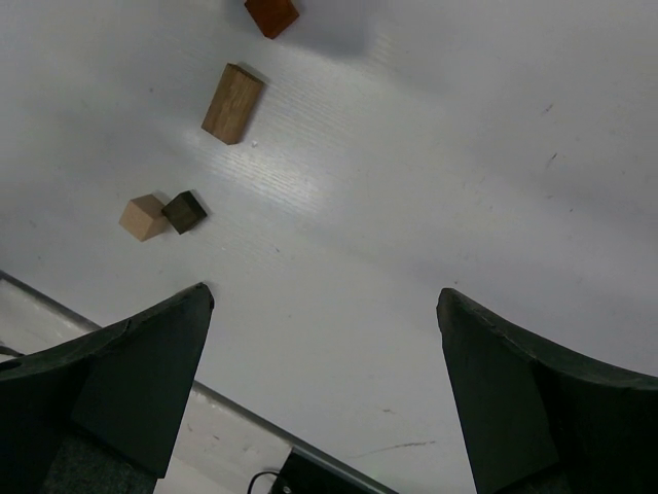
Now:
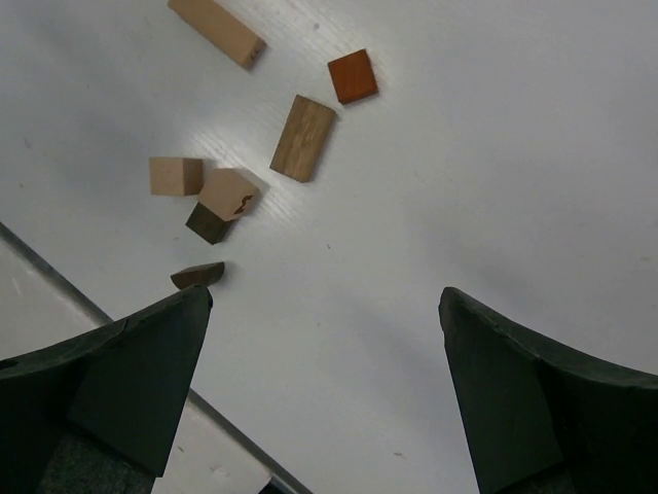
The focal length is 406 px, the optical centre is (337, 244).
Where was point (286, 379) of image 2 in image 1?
[278, 366]
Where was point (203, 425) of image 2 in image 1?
[228, 416]
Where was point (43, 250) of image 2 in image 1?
[70, 304]
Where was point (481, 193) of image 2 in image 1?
[387, 175]
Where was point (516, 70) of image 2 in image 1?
[383, 59]
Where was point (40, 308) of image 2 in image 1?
hidden
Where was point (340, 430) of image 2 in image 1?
[334, 399]
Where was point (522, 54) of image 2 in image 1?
[384, 43]
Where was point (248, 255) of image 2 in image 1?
[218, 272]
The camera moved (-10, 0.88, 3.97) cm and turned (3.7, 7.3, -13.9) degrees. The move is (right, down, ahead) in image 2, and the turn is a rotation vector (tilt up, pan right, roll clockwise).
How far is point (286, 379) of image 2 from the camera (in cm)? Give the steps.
Same point in image 1: (278, 366)
Lens distortion: small
Corrected for the turn = (278, 366) rotated by (-3.7, -7.3, 13.9) degrees = (190, 374)
Parallax in x = 190 − 286 = -96 px
Pixels from centre = 190 − 337 = -147 px
Depth = (focal length × move right − pixels from centre × move ahead) ÷ parallax = (406 × (-10) − (-147) × 3.97) ÷ (-96) = (-4060 − (-583.59)) ÷ (-96) = -3476.41 ÷ (-96) = 36.2 cm
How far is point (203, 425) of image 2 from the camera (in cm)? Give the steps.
Same point in image 1: (228, 416)
Lens distortion: small
Corrected for the turn = (228, 416) rotated by (-3.7, -7.3, 13.9) degrees = (121, 417)
Parallax in x = 121 − 203 = -82 px
Pixels from centre = 121 − 337 = -216 px
Depth = (focal length × move right − pixels from centre × move ahead) ÷ parallax = (406 × (-10) − (-216) × 3.97) ÷ (-82) = (-4060 − (-857.52)) ÷ (-82) = -3202.48 ÷ (-82) = 39.1 cm
